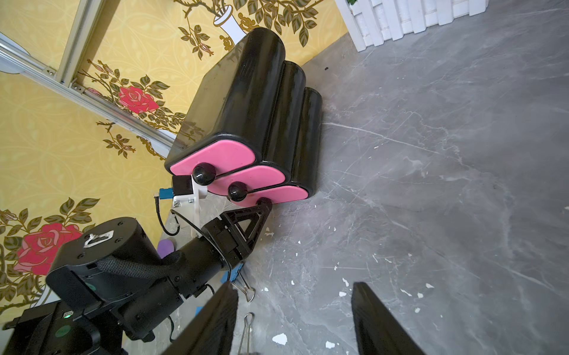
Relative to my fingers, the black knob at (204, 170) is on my left.
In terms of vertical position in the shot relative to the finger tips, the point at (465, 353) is further down.
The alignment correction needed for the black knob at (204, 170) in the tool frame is 12cm to the left and 3cm down.
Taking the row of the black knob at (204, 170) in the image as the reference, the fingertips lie below it.
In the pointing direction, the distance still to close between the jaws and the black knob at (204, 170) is 19cm.
